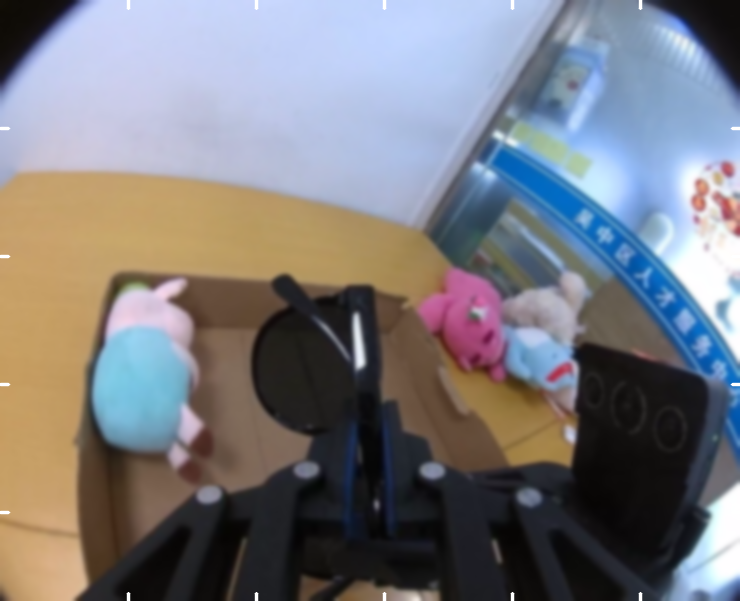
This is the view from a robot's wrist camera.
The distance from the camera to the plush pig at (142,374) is 0.19 meters.
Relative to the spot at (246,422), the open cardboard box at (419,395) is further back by 0.16 meters.
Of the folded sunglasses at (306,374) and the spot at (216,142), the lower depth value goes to the folded sunglasses at (306,374).
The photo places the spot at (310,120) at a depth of 0.72 meters.
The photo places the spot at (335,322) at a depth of 0.12 meters.
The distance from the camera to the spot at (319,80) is 0.64 meters.
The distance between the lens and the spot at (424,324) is 0.49 meters.
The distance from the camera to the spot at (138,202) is 0.51 meters.
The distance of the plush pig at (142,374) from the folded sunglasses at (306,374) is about 0.17 meters.
